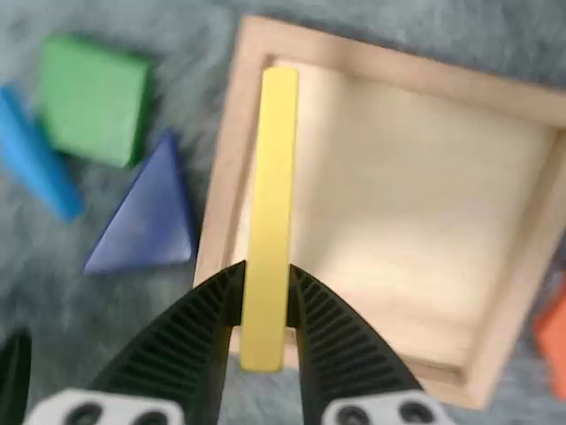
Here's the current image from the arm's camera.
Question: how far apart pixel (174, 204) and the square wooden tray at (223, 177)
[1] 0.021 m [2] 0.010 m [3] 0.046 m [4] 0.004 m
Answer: 1

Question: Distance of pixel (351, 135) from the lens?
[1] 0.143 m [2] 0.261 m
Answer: 1

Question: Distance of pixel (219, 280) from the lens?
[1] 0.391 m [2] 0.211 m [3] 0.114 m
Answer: 3

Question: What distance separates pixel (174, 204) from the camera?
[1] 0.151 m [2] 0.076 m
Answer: 1

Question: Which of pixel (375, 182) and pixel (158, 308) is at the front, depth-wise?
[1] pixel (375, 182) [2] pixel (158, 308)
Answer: 1

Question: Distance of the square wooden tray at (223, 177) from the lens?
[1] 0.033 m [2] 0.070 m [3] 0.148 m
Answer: 3

